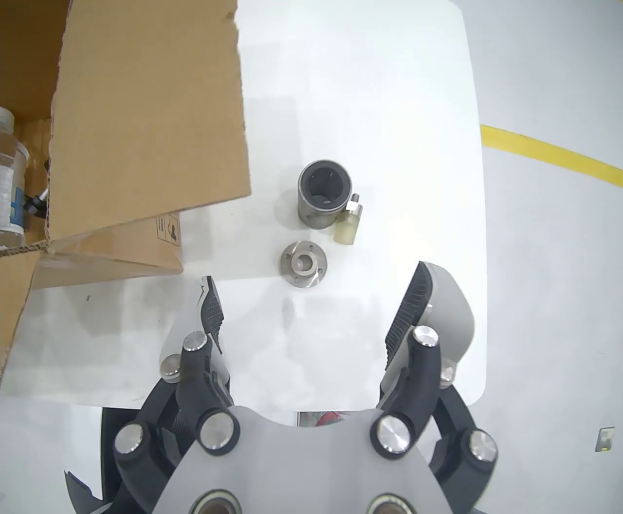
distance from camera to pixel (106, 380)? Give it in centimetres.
Its depth is about 26.6cm.

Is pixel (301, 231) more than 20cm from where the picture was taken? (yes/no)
yes

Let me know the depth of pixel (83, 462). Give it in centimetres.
I'd estimate 48.7cm.

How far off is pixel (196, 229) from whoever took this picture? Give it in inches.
Depth: 11.3in.

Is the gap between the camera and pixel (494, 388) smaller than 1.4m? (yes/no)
yes

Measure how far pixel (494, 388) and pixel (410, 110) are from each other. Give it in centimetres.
Just about 103.0cm.

